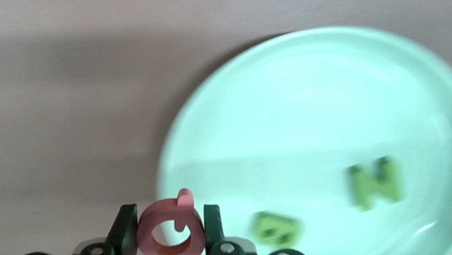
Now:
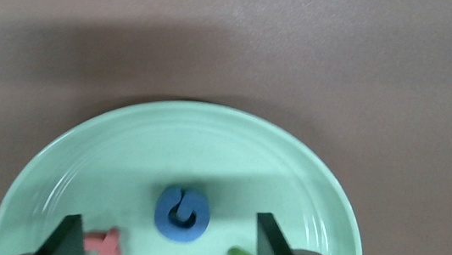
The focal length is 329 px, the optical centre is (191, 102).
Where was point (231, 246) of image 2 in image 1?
[349, 165]
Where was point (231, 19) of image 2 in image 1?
out of view
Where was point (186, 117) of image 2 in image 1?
[318, 44]
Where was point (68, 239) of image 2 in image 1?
on the gripper
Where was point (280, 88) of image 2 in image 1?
[392, 18]
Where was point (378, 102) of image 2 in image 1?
out of view
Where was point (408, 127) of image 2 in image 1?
out of view
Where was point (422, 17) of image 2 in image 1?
out of view
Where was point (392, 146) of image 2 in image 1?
out of view
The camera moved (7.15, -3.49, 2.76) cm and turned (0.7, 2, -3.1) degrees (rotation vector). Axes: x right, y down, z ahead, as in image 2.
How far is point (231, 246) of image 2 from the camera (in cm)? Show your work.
Same point in image 1: (349, 165)
Lens distortion: small
Corrected for the turn = (349, 165) rotated by (-0.7, -2, 3.1) degrees = (332, 176)
Parallax in x = 332 - 231 = 101 px
Pixels from centre = 332 - 191 = 141 px
Depth = (focal length × move right - pixels from centre × move ahead) / parallax = (329 × 7.15 - 141 × 2.76) / 101 = (2352.35 - 389.16) / 101 = 1963.19 / 101 = 19.4 cm
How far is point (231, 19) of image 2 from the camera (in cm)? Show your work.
Same point in image 1: out of view, so can't triangulate
Depth by eye ≈ 17.1 cm
